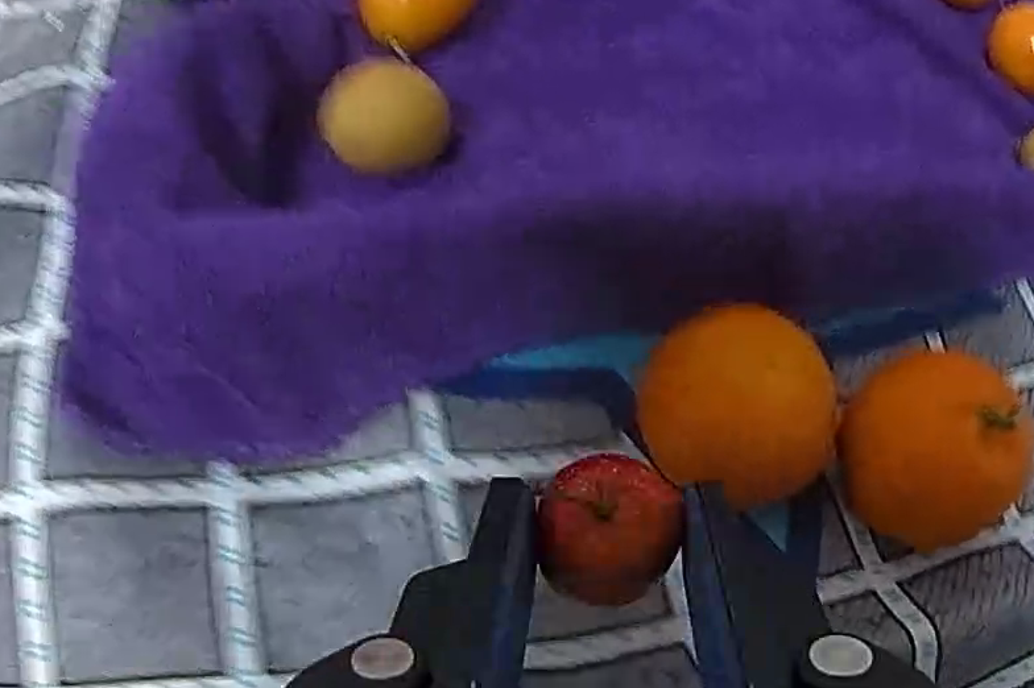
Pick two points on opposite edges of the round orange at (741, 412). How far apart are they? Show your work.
Physical span: about 3.9 cm
Opposite edges: (682, 323), (794, 492)
Span in pixels = sqrt((794 - 682)^2 + (492 - 323)^2) = 203 px
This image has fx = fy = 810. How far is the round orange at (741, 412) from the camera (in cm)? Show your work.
Depth = focal length * physical span / span in pixels = 810 * 3.9 / 203 = 15.6 cm
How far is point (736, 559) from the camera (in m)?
0.095
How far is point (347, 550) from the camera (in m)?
0.138
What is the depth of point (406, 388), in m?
0.155
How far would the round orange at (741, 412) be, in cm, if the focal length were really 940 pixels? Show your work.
Depth = focal length * physical span / span in pixels = 940 * 3.9 / 203 = 18.1 cm
